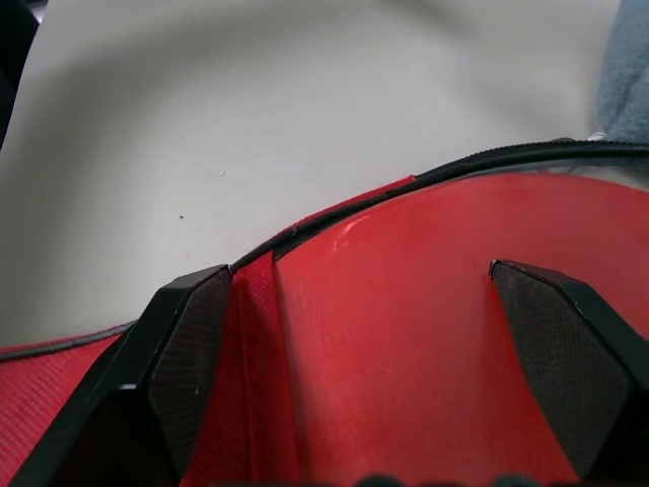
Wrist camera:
From the camera, how far is point [174, 319]? Answer in a sentence. In this image, the depth of point [174, 319] is roughly 6.8 cm.
What's the camera depth reading for point [181, 324]? Answer in a sentence. The distance from the camera to point [181, 324] comes out to 6.8 cm.
Judging from the image, how far is point [174, 319] from point [585, 304]? Tell me briefly. From point [174, 319] to point [585, 304] it is 7.1 cm.
Which is nearer to us in this shot, point [287, 177] or point [585, 304]? Answer in a sentence. Between point [287, 177] and point [585, 304], the lens is nearest to point [585, 304].
